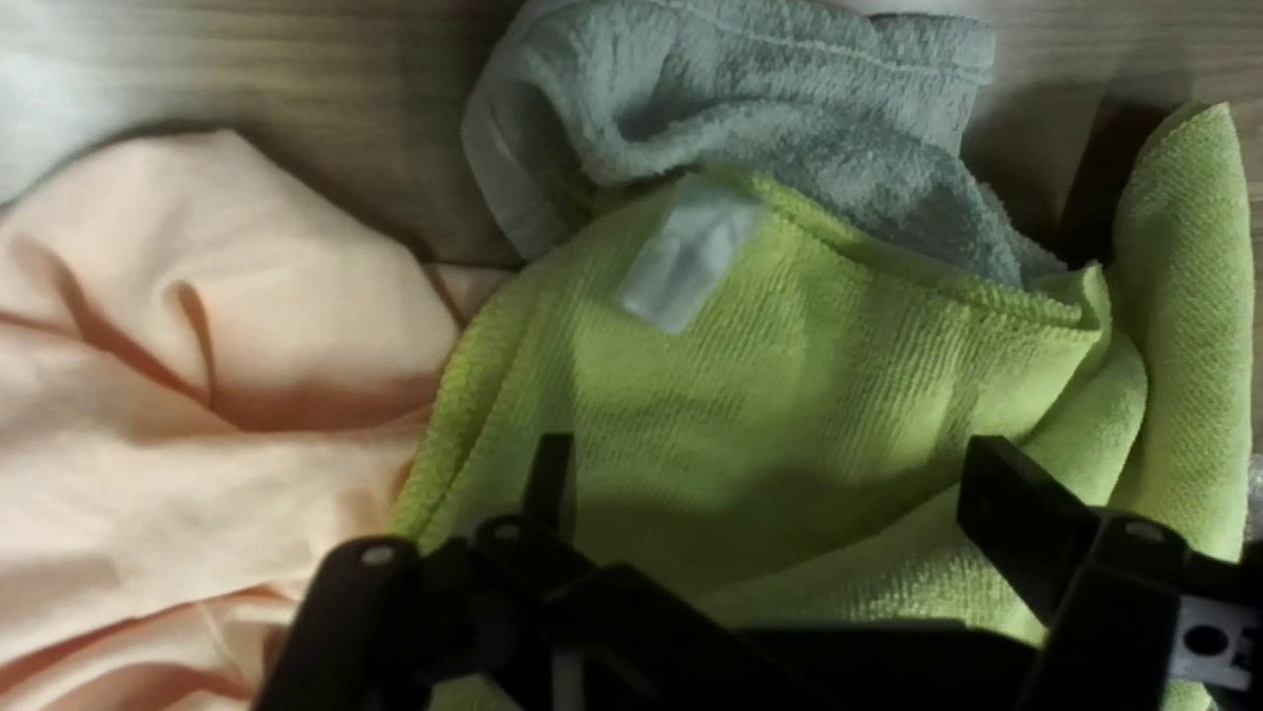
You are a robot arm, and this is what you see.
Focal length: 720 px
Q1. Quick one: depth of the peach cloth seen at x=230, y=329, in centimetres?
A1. 15.2 cm or so.

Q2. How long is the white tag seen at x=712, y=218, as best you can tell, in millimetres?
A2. Roughly 34 mm.

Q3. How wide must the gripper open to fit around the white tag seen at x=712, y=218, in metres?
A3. 0.017 m, roughly.

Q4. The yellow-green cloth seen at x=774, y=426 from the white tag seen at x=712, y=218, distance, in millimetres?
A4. roughly 50 mm

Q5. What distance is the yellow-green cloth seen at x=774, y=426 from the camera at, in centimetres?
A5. Looks like 17.0 cm.

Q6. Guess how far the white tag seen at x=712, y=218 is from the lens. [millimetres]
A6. It's roughly 157 mm from the lens.

